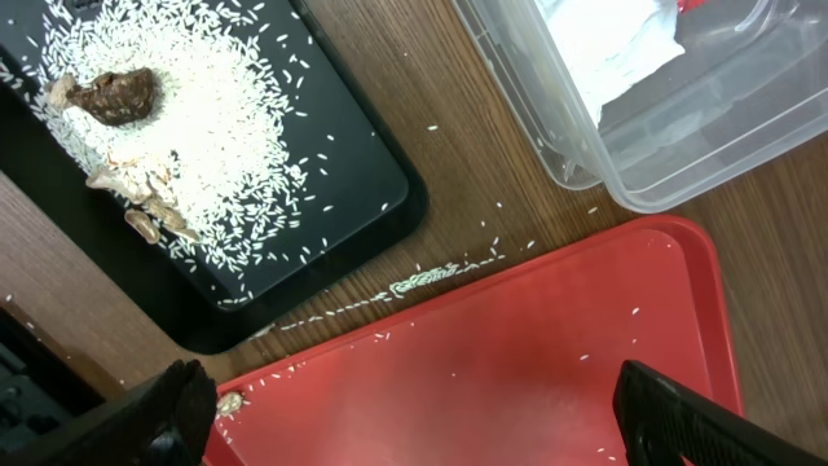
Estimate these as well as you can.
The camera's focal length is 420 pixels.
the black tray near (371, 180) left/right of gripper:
left
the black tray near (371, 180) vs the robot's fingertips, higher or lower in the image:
higher
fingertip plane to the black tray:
19 cm
